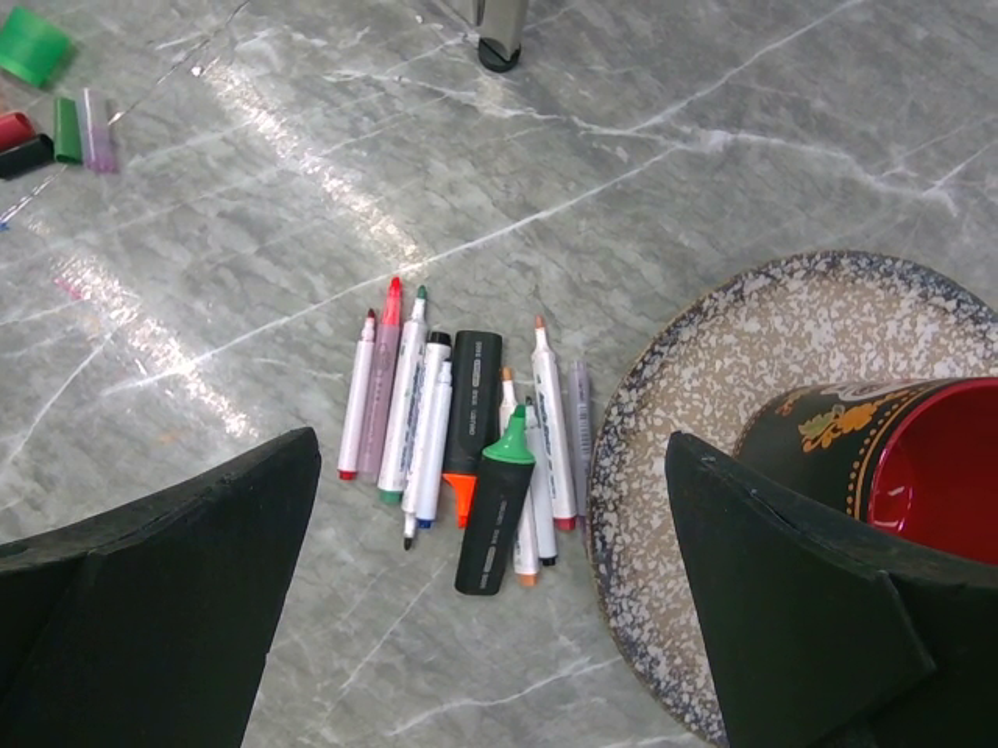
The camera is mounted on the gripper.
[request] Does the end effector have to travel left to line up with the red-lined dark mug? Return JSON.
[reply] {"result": false}
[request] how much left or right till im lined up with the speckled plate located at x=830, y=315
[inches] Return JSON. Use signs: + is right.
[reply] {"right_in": 7.0}
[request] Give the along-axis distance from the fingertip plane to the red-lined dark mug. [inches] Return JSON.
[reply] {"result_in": 3.0}
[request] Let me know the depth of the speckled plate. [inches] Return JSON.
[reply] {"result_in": 13.1}
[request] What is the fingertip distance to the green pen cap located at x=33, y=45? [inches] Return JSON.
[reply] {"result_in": 12.9}
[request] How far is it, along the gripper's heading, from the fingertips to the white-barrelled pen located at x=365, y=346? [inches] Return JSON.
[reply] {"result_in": 5.0}
